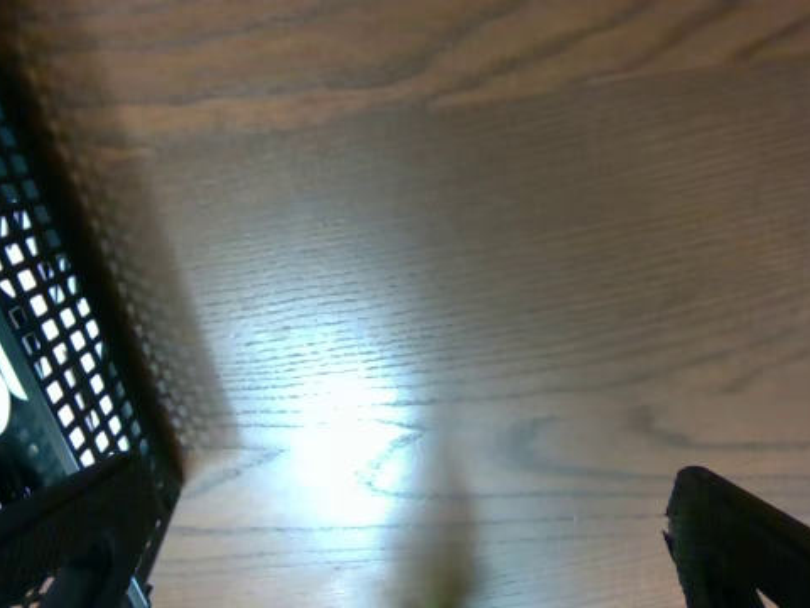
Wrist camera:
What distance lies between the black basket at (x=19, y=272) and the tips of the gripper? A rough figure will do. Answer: about 22 cm
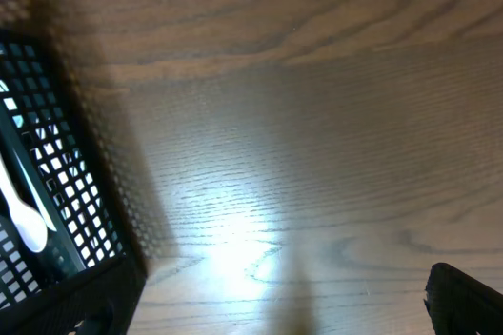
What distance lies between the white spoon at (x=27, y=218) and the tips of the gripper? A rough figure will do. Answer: about 32 cm
